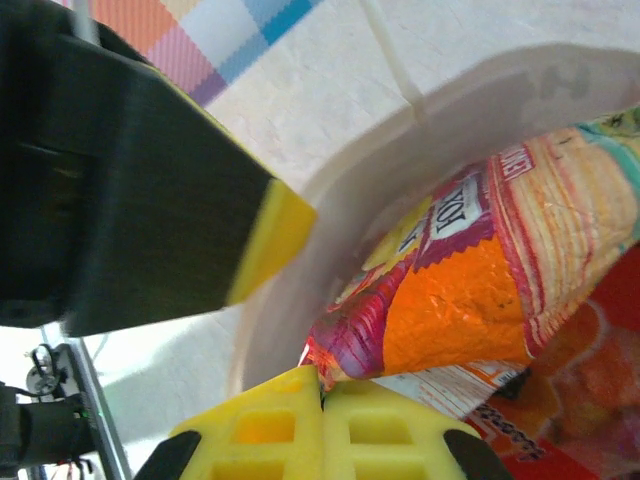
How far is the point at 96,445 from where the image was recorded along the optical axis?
42.5cm

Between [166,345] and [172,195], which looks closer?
[172,195]

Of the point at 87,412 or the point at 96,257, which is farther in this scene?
the point at 87,412

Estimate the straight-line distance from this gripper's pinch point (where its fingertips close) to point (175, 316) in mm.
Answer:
39

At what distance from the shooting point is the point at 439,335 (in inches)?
2.86

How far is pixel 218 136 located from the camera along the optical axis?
0.268 feet

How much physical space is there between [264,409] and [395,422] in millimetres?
24

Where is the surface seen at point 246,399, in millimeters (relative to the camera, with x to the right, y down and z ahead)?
(-13, 30, 74)

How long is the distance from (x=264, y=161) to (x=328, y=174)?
346 mm

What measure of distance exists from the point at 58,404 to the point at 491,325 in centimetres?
50.3

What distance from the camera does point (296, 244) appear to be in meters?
0.12

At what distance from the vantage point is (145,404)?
42.5 centimetres

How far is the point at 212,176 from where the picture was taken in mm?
85

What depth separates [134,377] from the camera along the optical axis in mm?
441

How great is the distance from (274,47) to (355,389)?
545 millimetres

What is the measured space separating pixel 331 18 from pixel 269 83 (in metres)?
0.12

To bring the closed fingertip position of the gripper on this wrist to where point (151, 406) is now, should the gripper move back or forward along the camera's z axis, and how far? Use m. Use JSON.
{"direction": "forward", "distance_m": 0.329}

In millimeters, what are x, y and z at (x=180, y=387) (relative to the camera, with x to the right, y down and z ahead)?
(-144, 156, 417)

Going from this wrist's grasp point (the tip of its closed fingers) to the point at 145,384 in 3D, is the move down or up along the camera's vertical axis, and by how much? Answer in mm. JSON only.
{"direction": "down", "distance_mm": 124}

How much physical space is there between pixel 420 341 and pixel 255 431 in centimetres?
3.5

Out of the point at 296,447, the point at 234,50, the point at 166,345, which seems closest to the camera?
the point at 296,447

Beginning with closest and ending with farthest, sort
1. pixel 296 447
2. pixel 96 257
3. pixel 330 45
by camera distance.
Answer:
pixel 296 447 → pixel 96 257 → pixel 330 45

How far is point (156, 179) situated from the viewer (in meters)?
0.08

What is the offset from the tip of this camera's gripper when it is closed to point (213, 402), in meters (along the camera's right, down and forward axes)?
(-0.105, 0.129, 0.306)

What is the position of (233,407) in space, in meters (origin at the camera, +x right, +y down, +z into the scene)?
(-0.015, 0.030, 0.072)

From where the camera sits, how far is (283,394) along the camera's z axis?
7.7 centimetres

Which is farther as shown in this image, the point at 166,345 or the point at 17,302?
the point at 166,345
